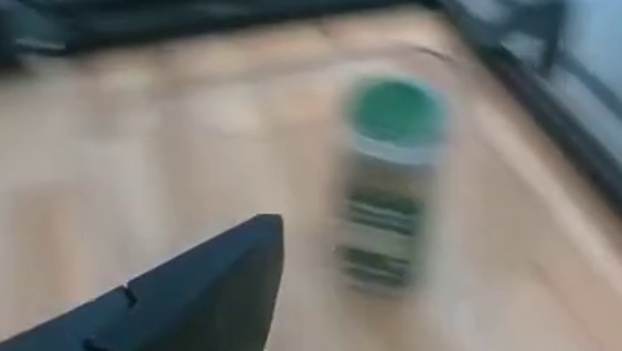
[request] Which is more close to camera, pixel column 408, row 280 or the jar at column 377, row 187?
Options: pixel column 408, row 280 | the jar at column 377, row 187
[reply] the jar at column 377, row 187
[request] Which is more close to camera, pixel column 582, row 59 or pixel column 566, row 329?
Options: pixel column 566, row 329 | pixel column 582, row 59
[reply] pixel column 566, row 329
[request] Which is more close to camera, pixel column 538, row 185 or pixel column 436, row 346?
Options: pixel column 538, row 185 | pixel column 436, row 346
[reply] pixel column 436, row 346
[request] what is distance of pixel column 227, row 247 to the camera
Options: 14.5 cm | 22.6 cm | 9.3 cm
[reply] 9.3 cm
